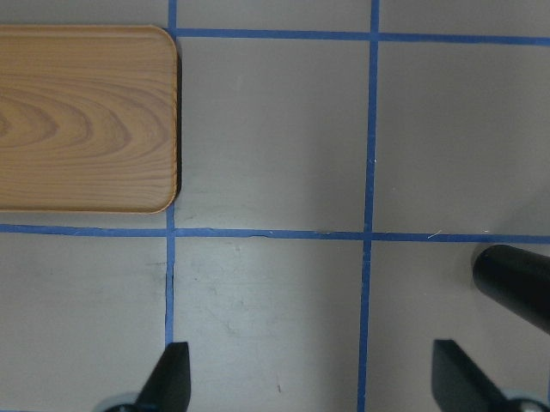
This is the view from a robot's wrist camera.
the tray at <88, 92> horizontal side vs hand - left
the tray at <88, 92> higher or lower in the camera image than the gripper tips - higher
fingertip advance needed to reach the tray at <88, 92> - 33.4 cm
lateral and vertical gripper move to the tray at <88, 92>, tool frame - 23.8 cm to the left; 16.2 cm up
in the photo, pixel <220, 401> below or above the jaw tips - below
